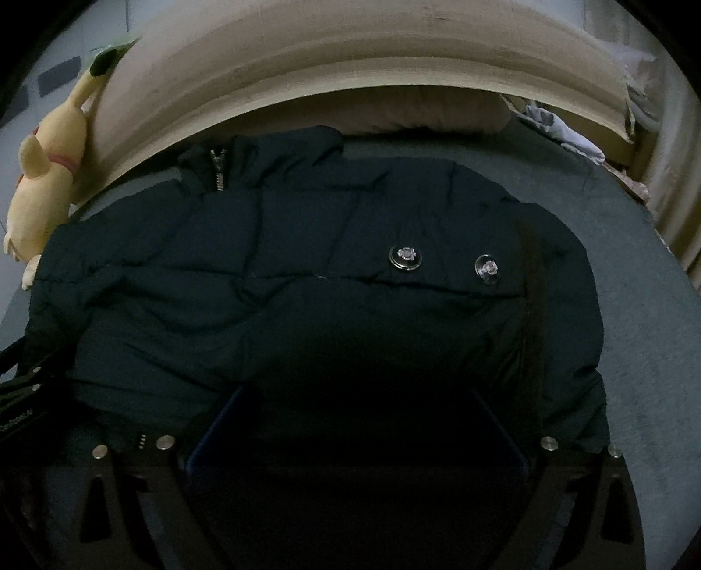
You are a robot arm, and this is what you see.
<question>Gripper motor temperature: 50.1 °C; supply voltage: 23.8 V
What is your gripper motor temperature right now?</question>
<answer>50.1 °C</answer>
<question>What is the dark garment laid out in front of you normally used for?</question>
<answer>It is normally worn on the upper body to keep a person warm.</answer>
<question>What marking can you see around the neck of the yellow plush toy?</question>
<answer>It has a reddish band around its neck.</answer>
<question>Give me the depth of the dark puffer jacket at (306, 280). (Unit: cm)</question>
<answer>13.1 cm</answer>
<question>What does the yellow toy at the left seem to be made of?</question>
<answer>Soft plush fabric</answer>
